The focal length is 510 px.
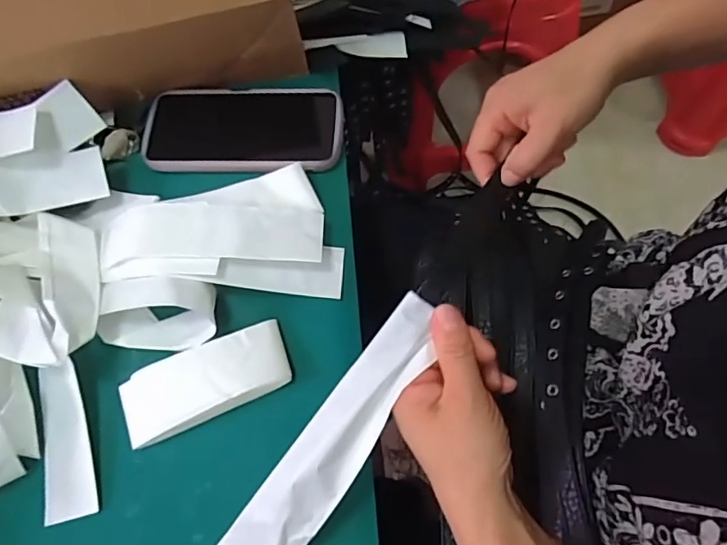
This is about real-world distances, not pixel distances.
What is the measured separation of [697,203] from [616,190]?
0.646 ft

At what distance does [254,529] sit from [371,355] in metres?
0.131

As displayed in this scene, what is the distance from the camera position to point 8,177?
0.405 meters

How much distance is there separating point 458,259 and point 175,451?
302 mm

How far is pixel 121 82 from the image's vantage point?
44.5 centimetres

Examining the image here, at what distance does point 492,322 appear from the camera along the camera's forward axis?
1.547ft

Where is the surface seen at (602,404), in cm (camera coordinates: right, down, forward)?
(17.4, 9.6, 37.2)

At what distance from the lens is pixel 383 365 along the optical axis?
0.295 m

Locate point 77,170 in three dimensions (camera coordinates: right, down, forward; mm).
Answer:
(-235, -84, 419)

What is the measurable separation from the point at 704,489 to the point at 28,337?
15.63 inches

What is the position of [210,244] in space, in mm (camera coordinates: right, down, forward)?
(-112, -21, 376)

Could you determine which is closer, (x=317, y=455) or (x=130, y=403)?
(x=317, y=455)

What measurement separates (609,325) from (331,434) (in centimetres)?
24.2

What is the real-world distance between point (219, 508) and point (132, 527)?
60 mm

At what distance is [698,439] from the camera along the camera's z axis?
0.680ft

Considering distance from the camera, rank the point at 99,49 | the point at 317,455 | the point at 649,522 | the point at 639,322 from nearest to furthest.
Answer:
the point at 649,522 → the point at 639,322 → the point at 317,455 → the point at 99,49

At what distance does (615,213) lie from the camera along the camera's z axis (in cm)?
131.8

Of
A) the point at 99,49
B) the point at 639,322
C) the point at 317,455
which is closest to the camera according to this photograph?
the point at 639,322

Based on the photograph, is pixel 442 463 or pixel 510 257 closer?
pixel 442 463

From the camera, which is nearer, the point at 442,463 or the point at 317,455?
the point at 442,463

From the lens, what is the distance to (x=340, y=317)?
0.386 metres

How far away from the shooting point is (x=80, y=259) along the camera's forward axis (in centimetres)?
39.7

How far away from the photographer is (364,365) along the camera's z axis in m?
0.298
